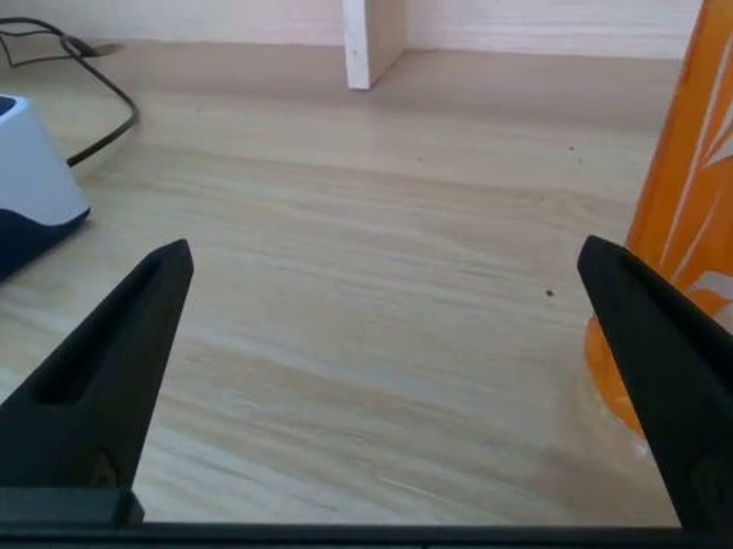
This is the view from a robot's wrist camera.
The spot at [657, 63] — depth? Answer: 14.1 inches
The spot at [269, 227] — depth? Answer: 9.6 inches
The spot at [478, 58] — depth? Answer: 15.5 inches
